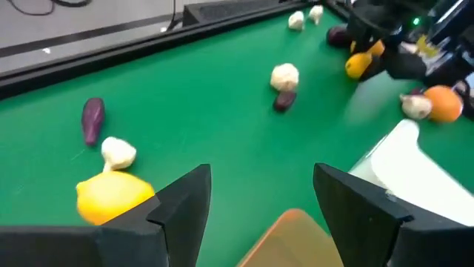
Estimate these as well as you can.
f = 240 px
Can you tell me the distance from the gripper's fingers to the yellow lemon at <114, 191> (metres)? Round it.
0.15 metres
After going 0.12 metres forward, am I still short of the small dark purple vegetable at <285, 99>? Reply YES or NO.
YES
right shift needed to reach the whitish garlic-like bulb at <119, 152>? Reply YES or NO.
NO
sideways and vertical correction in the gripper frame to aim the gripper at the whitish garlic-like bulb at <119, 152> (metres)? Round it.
left: 0.13 metres and down: 0.04 metres
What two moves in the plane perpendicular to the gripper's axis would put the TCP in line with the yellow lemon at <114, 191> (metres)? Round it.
left: 0.12 metres and down: 0.06 metres
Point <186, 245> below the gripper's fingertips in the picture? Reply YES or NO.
YES
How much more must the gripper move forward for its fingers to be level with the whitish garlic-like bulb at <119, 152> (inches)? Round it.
5 inches
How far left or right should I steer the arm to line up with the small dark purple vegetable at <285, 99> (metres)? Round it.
right: 0.06 metres
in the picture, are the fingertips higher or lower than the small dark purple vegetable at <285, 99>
lower
